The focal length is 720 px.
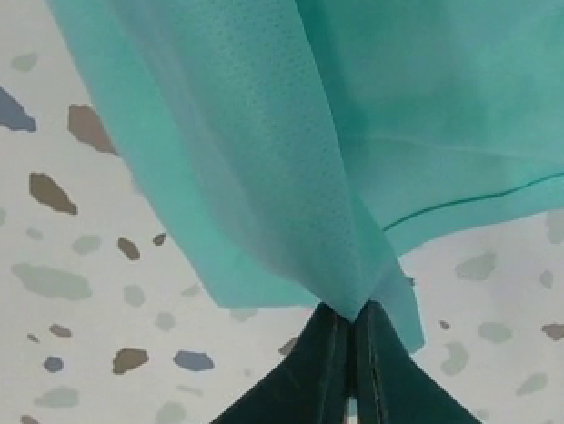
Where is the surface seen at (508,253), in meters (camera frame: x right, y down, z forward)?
(0.080, 0.015, 0.245)

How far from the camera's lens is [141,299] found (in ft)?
0.890

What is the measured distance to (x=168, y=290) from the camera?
0.267 meters

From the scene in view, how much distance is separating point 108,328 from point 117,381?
32 mm

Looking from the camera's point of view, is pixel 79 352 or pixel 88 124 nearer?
pixel 88 124

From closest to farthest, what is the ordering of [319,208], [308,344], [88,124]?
[308,344]
[319,208]
[88,124]

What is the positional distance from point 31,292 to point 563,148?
0.194 meters

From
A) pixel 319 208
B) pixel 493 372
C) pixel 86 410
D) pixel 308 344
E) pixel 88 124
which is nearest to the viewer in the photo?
pixel 308 344

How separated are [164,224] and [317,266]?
116mm

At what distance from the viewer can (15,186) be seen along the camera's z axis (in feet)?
0.798

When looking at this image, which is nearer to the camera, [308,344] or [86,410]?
[308,344]

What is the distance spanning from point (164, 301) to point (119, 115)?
0.264 feet

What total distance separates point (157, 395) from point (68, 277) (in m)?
0.070

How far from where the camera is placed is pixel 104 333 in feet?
0.932

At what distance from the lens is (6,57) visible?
0.215 metres

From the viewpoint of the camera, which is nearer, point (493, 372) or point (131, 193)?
point (131, 193)

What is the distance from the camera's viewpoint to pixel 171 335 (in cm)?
28.3

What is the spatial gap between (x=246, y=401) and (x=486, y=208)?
0.161 m

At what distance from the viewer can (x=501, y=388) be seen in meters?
0.289

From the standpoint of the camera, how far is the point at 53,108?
224 millimetres

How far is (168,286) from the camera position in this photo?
26.6 centimetres

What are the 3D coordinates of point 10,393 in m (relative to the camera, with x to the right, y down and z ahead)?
(-0.113, 0.076, 0.310)

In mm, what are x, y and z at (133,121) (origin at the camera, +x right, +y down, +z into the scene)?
(-44, -27, 221)
